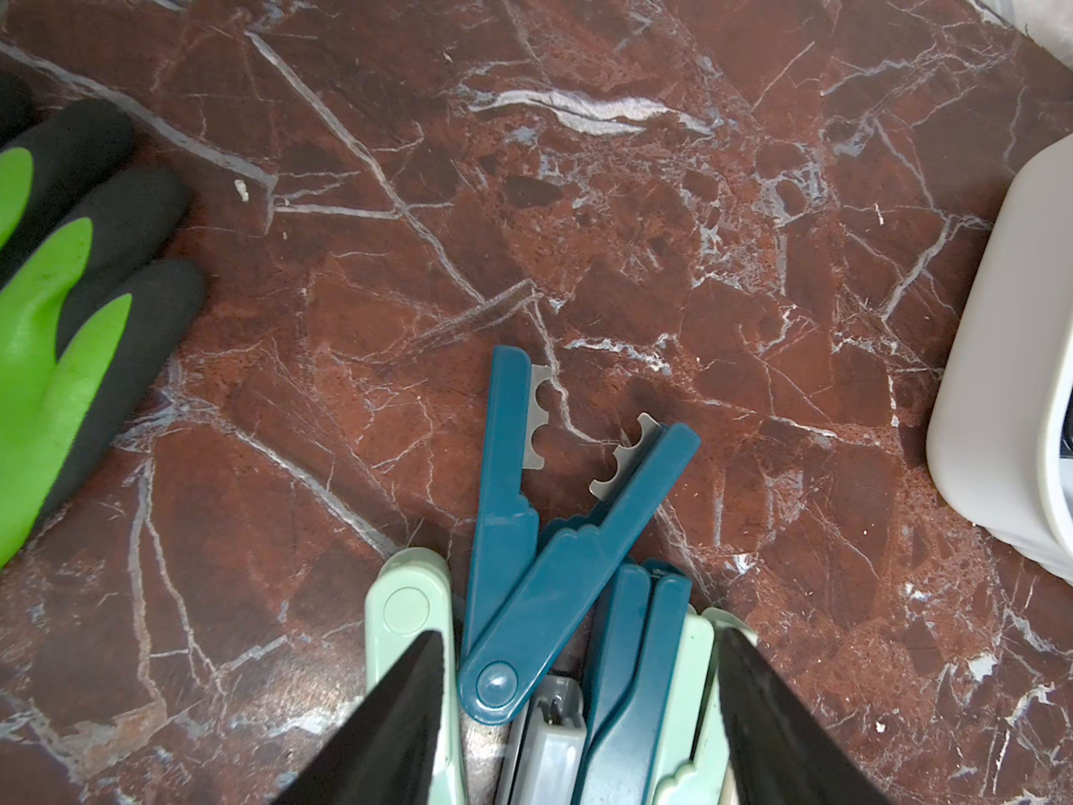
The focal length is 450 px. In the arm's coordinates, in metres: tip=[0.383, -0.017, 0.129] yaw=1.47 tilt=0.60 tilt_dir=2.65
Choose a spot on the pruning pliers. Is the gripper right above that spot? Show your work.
Pruning pliers: pixel (566, 578)
Spot straight below the gripper: (523, 550)
Gap right in the picture: about 0.017 m
Gap up in the picture: about -0.011 m
Picture right, in the arm's axes = (cos(yaw), sin(yaw)) = (cos(1.47), sin(1.47)) = (0.101, 0.995)
Picture up, in the arm's axes = (-sin(yaw), cos(yaw)) = (-0.995, 0.101)
Move = gap right * picture right + gap up * picture up = 0.017 * (0.101, 0.995) + (-0.011) * (-0.995, 0.101) = (0.013, 0.016) m
New position = tip + move = (0.383, -0.017) + (0.013, 0.016) = (0.396, -0.001) m
Distance to move = sqrt(0.013^2 + 0.016^2) = 0.021 m
Lined up (within 0.02 m)? 0.021 >= 0.02, so no
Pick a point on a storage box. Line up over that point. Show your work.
Storage box: pixel (997, 363)
Spot straight below the gripper: (523, 550)
Gap right in the picture: about 0.231 m
Gap up in the picture: about 0.077 m
Picture right, in the arm's axes = (cos(yaw), sin(yaw)) = (cos(1.47), sin(1.47)) = (0.101, 0.995)
Picture up, in the arm's axes = (-sin(yaw), cos(yaw)) = (-0.995, 0.101)
Move = gap right * picture right + gap up * picture up = 0.231 * (0.101, 0.995) + 0.077 * (-0.995, 0.101) = (-0.053, 0.238) m
New position = tip + move = (0.383, -0.017) + (-0.053, 0.238) = (0.330, 0.221) m
Distance to move = sqrt((-0.053)^2 + 0.238^2) = 0.244 m
Already lined up (within 0.02 m)? 0.244 >= 0.02, so no
